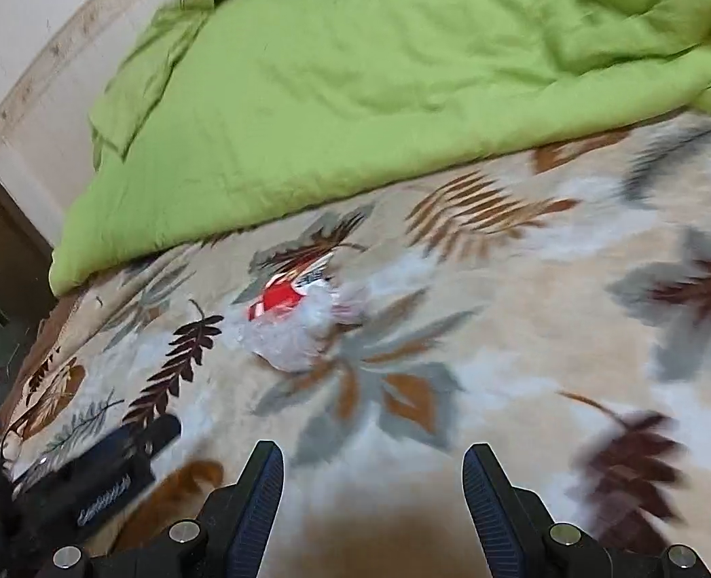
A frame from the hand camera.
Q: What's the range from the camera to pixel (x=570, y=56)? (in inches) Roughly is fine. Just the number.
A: 17
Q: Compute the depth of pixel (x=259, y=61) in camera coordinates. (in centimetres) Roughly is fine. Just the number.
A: 53
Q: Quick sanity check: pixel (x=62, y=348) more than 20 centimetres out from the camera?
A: Yes
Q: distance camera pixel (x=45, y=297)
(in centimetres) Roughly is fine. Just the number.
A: 99
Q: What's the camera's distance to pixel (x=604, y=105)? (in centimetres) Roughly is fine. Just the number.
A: 37
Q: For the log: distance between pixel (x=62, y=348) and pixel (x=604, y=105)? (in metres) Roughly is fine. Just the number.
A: 0.82
